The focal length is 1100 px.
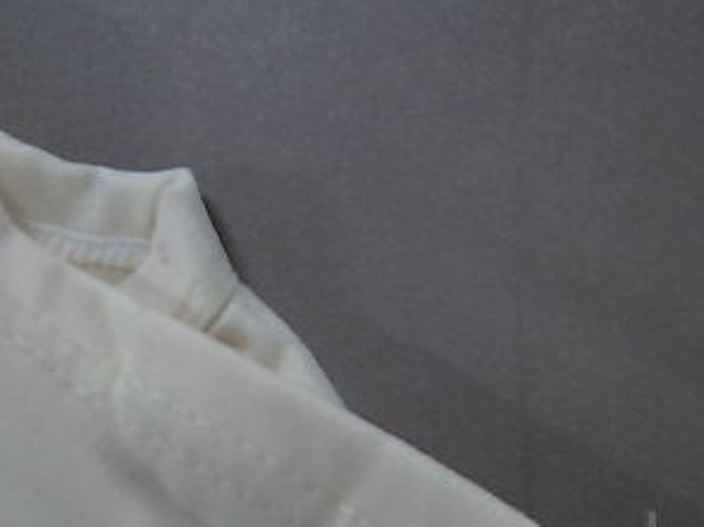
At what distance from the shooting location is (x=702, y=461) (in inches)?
6.20

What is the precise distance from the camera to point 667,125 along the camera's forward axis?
17.0 cm

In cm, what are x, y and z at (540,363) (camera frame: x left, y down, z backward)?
(-2.9, 1.5, -16.6)

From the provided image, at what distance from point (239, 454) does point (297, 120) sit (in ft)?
0.184

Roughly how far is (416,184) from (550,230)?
0.022m

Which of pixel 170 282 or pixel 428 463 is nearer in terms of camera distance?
pixel 428 463

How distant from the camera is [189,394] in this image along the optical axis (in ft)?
0.544

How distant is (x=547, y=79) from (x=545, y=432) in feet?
0.184

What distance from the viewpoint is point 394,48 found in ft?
0.598

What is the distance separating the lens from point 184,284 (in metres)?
0.177

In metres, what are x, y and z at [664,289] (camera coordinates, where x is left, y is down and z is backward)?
(-0.047, 0.004, -0.165)

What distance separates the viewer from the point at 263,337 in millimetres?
173

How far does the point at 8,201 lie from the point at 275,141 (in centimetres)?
4.5

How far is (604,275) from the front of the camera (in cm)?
16.7

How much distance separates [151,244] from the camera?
0.181 metres

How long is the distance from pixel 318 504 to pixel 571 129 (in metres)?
0.070

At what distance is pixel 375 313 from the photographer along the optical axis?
173mm

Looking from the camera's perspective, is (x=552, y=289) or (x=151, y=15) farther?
(x=151, y=15)

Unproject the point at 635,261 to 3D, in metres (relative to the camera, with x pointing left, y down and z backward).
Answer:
(-0.043, 0.000, -0.167)

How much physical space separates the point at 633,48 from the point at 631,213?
0.027 meters

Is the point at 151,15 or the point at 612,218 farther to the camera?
the point at 151,15
